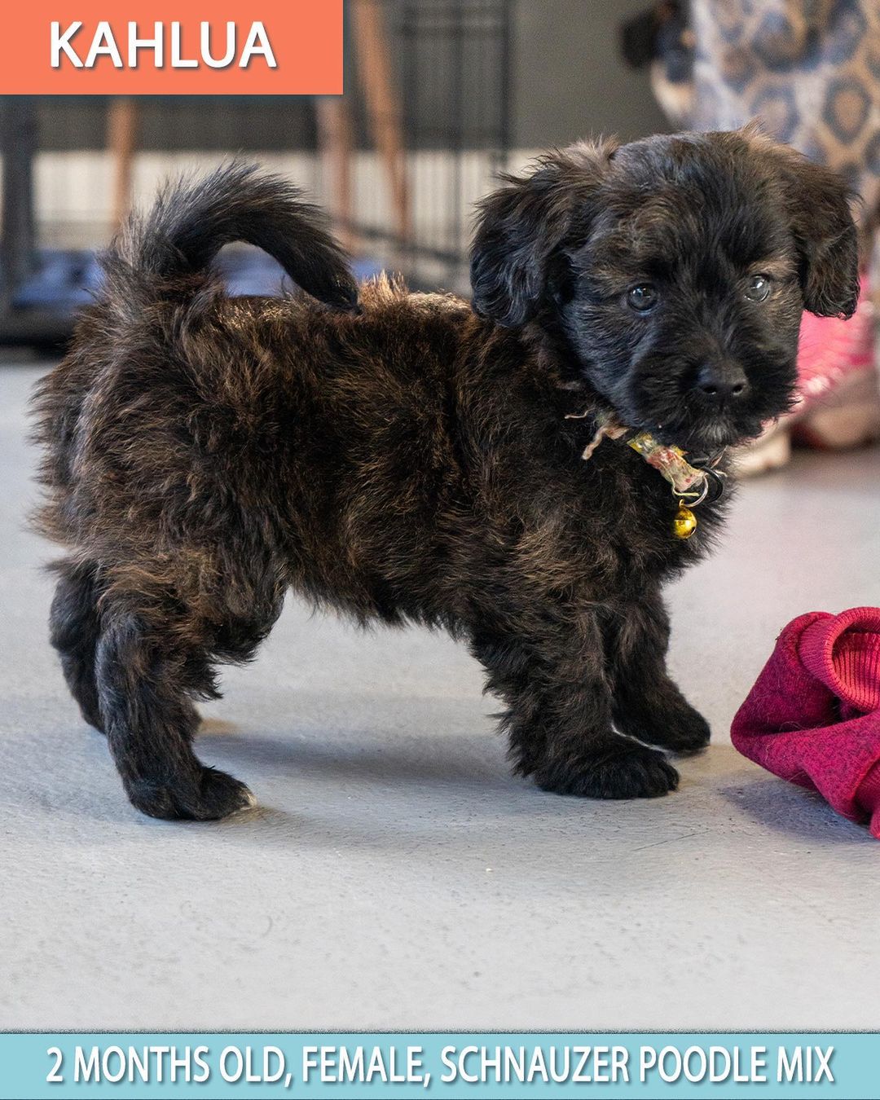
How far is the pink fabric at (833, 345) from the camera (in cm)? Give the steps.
Endpoints: (867, 277), (799, 414)
Actual size ≈ 8.6 cm
Size in the image = √((867 − 799)² + (414 − 277)²) = 153 px
Focal length ≈ 2910 px
Depth = focal length × actual size / size in the image = 2910 × 8.6 / 153 = 163.6 cm
